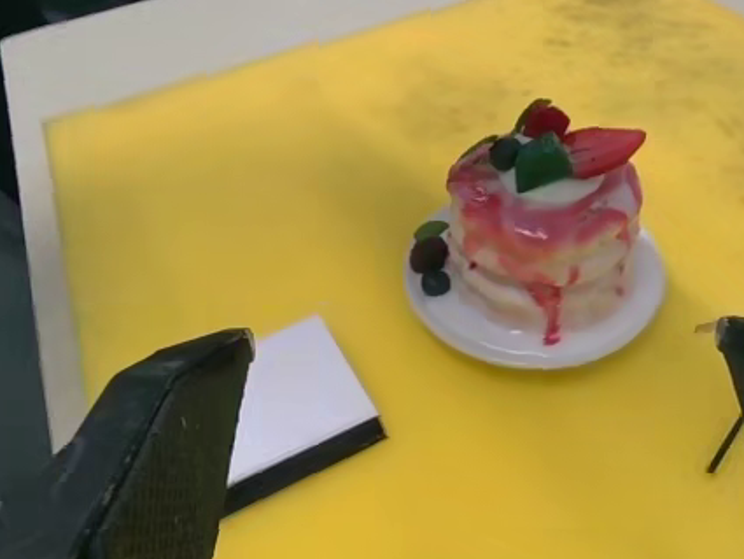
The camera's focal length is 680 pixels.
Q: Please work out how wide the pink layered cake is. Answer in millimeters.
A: 76
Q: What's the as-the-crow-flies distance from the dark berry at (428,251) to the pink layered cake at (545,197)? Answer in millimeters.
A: 71
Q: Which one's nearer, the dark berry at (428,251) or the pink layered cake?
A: pink layered cake
